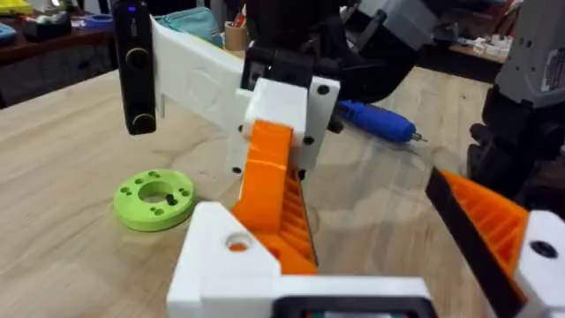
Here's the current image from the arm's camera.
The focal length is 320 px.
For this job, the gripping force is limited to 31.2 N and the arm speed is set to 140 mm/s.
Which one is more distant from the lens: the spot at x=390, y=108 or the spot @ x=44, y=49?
the spot @ x=44, y=49
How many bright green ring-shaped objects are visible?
One green ring
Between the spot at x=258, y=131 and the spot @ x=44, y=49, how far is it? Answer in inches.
46.8 inches
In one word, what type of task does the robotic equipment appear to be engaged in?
Manipulation
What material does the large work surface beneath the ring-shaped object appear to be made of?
Light-coloured wood
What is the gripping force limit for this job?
The gripping force is limited to 31.2 N.
